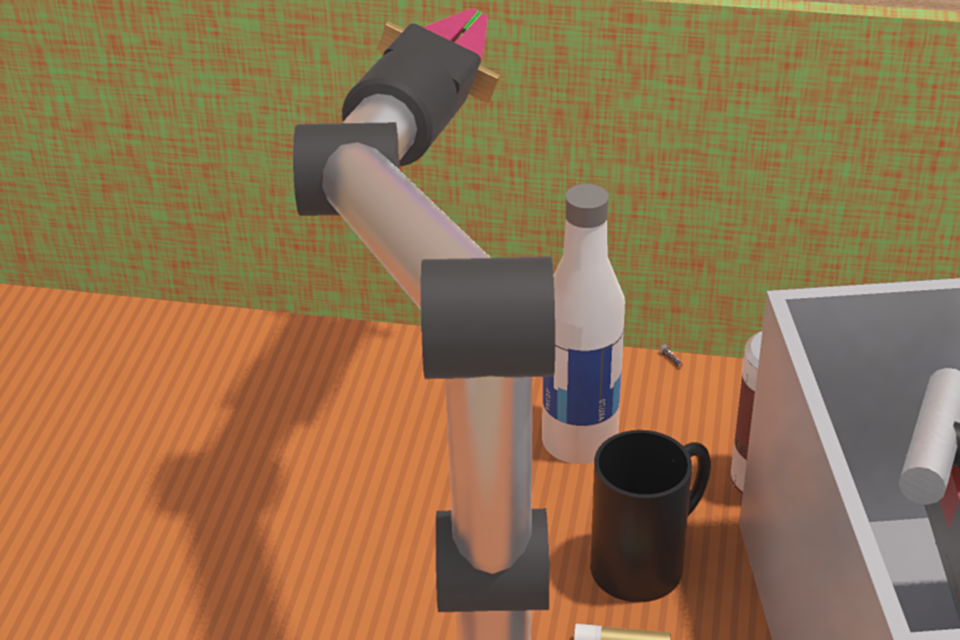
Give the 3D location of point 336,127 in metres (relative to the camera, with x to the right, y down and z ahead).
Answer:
(-0.092, -0.124, 1.032)

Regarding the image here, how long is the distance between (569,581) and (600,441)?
0.129 metres

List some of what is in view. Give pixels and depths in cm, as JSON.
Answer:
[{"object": "mug", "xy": [643, 524], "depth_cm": 108.8}]

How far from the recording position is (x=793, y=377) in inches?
39.41

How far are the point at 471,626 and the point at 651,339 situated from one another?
0.861 meters

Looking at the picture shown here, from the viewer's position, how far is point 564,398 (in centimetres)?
121.0

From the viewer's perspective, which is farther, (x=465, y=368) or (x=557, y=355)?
(x=557, y=355)

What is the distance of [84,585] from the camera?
1.159 metres

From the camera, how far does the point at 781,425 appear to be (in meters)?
1.041

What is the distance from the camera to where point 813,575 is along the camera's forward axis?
0.984 metres

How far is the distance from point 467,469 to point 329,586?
337 mm

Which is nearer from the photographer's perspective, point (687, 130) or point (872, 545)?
point (872, 545)

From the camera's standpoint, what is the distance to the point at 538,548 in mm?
912

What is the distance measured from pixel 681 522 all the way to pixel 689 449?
0.177ft

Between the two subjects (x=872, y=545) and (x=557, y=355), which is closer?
(x=872, y=545)

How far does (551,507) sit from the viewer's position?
3.975 feet

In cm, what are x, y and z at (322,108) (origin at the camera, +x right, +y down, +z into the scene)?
(-16.2, -21.8, 165.8)

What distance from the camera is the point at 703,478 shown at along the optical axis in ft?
3.804
